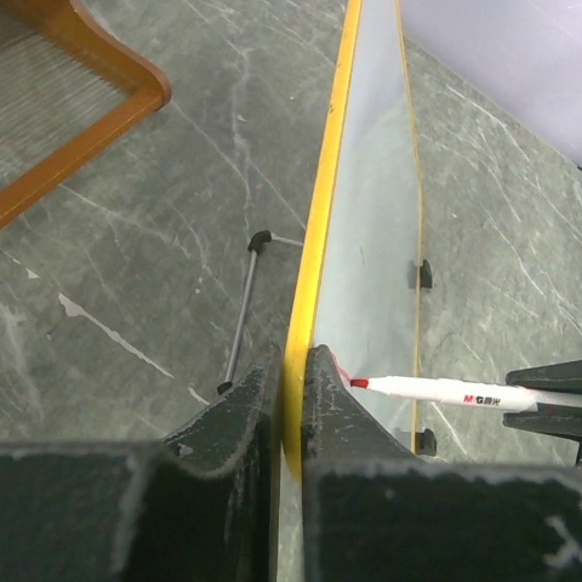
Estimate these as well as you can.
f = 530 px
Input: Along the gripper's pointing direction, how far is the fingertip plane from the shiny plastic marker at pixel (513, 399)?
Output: 0.7 inches more.
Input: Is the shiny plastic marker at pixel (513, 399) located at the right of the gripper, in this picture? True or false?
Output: true
